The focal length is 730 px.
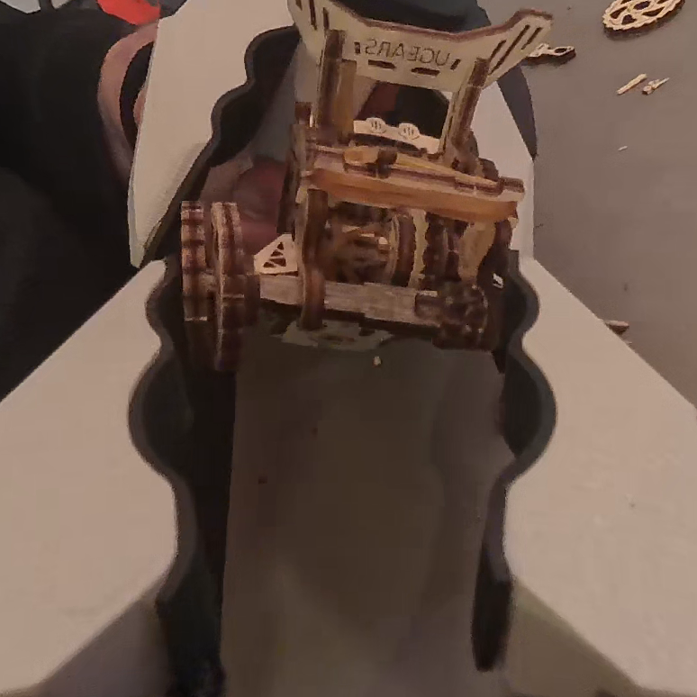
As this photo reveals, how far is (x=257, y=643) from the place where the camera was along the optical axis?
0.204 m

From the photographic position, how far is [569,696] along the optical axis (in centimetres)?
6.9

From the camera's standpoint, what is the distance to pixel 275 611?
20.8 cm

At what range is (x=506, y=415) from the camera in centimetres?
11.4

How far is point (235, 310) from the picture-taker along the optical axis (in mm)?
125
